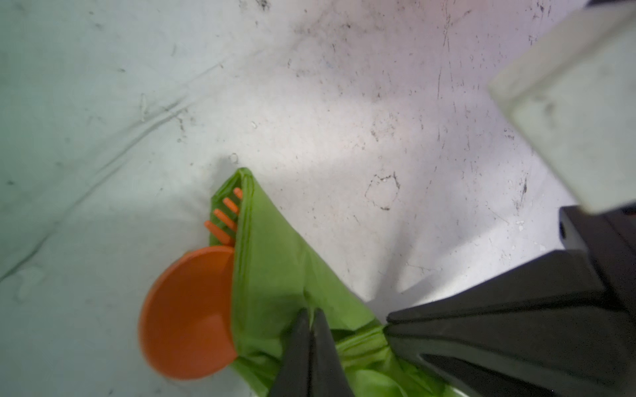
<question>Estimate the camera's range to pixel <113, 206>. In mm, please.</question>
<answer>83 millimeters</answer>
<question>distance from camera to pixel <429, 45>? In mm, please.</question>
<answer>151 millimeters</answer>
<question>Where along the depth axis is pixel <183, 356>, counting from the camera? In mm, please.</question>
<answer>73 millimeters</answer>
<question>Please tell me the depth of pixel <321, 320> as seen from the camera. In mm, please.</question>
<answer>84 millimeters</answer>
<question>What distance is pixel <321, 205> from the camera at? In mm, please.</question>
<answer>115 millimeters</answer>
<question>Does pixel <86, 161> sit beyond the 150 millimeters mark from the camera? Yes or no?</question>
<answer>no</answer>
